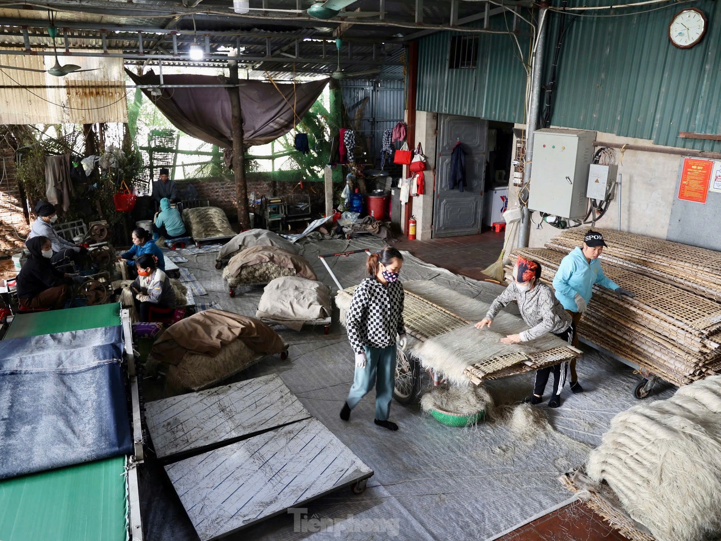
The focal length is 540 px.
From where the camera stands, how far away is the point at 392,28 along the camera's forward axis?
1082cm

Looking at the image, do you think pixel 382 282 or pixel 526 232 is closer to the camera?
pixel 382 282

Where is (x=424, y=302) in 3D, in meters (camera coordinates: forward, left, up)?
(6.17, -0.72, -0.36)

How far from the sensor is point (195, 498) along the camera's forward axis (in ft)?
13.1

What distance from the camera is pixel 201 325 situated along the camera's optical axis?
6145 millimetres

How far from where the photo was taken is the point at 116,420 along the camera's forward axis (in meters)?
3.81

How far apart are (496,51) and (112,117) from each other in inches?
289

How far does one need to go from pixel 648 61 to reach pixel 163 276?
6.49 m

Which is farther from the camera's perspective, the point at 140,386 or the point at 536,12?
the point at 536,12

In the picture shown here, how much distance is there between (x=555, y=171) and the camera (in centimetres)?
751

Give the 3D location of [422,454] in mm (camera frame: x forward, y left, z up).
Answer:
(4879, -556, -1647)

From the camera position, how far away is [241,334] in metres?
6.16

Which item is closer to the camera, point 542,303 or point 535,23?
point 542,303

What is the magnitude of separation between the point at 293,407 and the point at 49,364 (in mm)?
2119

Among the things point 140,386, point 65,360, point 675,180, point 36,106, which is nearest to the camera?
point 65,360

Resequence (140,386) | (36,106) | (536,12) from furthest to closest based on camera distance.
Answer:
(36,106)
(536,12)
(140,386)

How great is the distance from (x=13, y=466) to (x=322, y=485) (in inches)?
82.8

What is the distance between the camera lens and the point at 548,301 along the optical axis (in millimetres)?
5053

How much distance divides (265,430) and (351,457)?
2.83 ft

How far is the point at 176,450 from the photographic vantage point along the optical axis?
447 cm

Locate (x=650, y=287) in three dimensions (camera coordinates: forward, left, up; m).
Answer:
(5.92, -3.10, -0.18)

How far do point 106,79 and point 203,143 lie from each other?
12.3 ft

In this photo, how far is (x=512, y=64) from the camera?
874 centimetres
